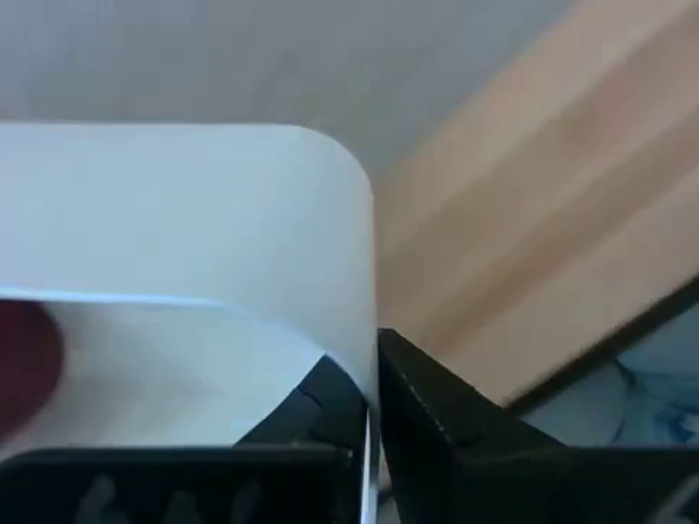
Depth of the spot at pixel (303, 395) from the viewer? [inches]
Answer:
2.8 inches
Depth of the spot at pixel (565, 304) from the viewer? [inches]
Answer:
10.5 inches
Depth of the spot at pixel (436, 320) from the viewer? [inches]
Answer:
10.1 inches
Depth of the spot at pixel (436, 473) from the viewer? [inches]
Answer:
2.5 inches
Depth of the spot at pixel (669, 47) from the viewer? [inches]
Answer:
8.2 inches
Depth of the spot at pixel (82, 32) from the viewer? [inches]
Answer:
6.7 inches
